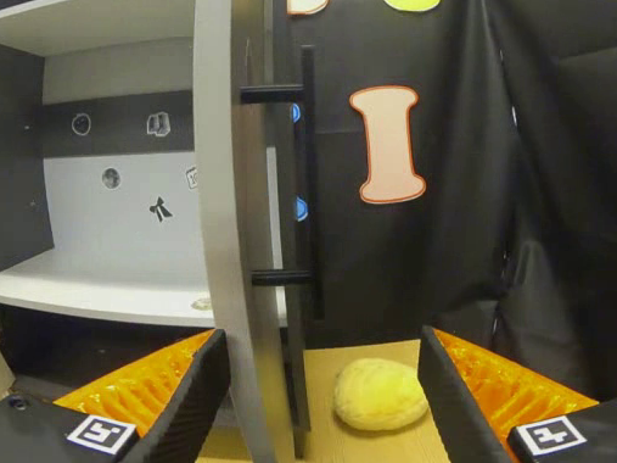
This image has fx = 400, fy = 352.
What's the distance to the spot at x=229, y=199 from the camera position? Round it.
Answer: 0.15 m
please estimate depth for the spot at x=252, y=91
Round it.
Answer: 0.16 m
distance camera the spot at x=317, y=399
Round it.
Answer: 0.70 m
Which has more distance from the camera: the spot at x=422, y=162 or the spot at x=613, y=312?
Answer: the spot at x=422, y=162
Tell me if the spot at x=18, y=140 is farther away than the spot at x=553, y=104. Reply YES or NO.
Answer: NO
How far do you reckon the spot at x=553, y=104 is from the spot at x=229, y=199? Round it.
Answer: 0.76 m
How far from the spot at x=422, y=162 is the spot at x=18, y=140? Round it.
Answer: 0.84 m
